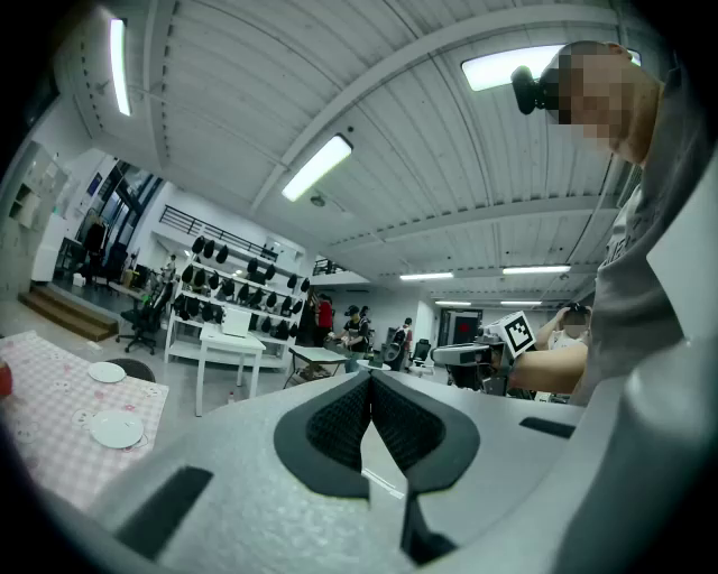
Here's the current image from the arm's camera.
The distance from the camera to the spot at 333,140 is 1.14 metres.
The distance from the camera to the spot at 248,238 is 7.12 metres.
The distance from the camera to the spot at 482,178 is 1.48 metres.
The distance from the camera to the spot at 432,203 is 2.07 metres.
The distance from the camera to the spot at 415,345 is 5.34 metres.
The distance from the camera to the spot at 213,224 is 5.86 metres.
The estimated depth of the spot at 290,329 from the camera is 2.88 metres.
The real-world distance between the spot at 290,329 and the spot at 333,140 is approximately 2.84 metres.
